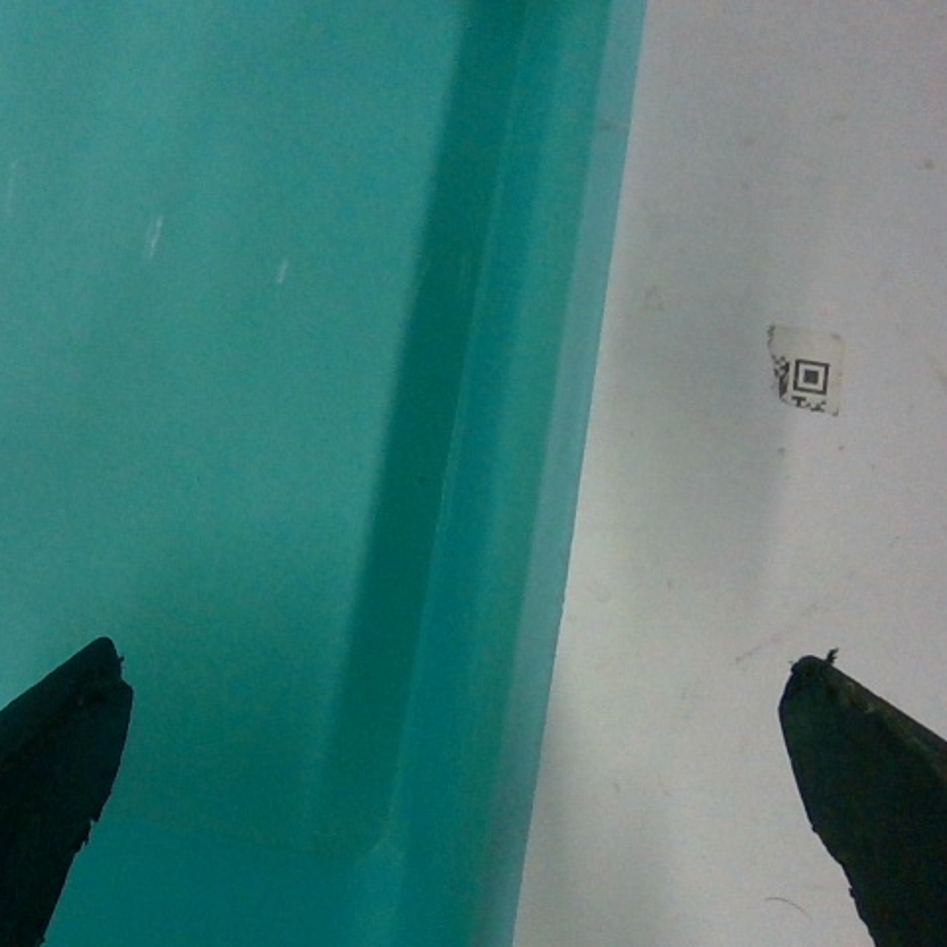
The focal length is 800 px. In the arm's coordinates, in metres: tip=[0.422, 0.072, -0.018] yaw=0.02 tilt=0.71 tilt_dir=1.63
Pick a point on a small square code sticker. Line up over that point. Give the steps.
Small square code sticker: pixel (803, 373)
Where the gripper would land: (440, 651)
Offset right in the image ≈ 0.086 m
Offset up in the image ≈ 0.066 m
Image right, in the arm's axes = (cos(yaw), sin(yaw)) = (cos(0.02), sin(0.02)) = (1.000, 0.020)
Image up, in the arm's axes = (-sin(yaw), cos(yaw)) = (-0.020, 1.000)
Move = offset right × image right + offset up × image up = 0.086 × (1.000, 0.020) + 0.066 × (-0.020, 1.000) = (0.085, 0.068) m
Goal = tip + move = (0.422, 0.072) + (0.085, 0.068) = (0.507, 0.140) m
Length of the move = √(0.085² + 0.068²) = 0.109 m
Lined up before the move (within 0.02 m)? 0.109 ≥ 0.02, so no
